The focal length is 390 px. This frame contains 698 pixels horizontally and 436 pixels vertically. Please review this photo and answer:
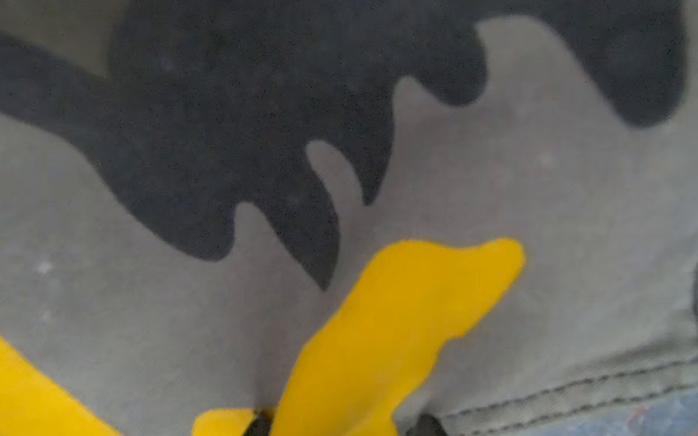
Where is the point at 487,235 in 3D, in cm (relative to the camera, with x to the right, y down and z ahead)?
(2.8, 0.3, 8.0)

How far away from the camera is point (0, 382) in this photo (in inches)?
3.35

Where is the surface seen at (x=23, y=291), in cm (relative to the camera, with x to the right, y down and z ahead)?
(-6.6, 1.4, 7.8)

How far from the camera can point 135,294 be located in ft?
0.267

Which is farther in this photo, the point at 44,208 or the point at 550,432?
the point at 550,432

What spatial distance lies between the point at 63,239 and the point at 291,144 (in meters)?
0.048

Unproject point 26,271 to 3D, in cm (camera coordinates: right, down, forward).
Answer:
(-6.4, 1.0, 7.7)

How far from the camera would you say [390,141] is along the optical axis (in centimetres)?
7.4

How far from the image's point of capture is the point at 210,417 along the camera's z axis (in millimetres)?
92

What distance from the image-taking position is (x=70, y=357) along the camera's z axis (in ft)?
0.276

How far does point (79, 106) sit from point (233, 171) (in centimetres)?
2.8

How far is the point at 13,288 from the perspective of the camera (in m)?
0.078

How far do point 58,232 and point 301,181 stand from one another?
0.158 ft

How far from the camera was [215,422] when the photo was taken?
0.092m

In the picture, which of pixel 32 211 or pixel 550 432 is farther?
pixel 550 432

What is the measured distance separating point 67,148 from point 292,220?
0.140ft

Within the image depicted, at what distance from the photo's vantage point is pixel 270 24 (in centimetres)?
6.7

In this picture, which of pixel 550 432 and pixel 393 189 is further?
pixel 550 432

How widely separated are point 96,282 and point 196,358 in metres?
0.026

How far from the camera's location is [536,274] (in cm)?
8.2
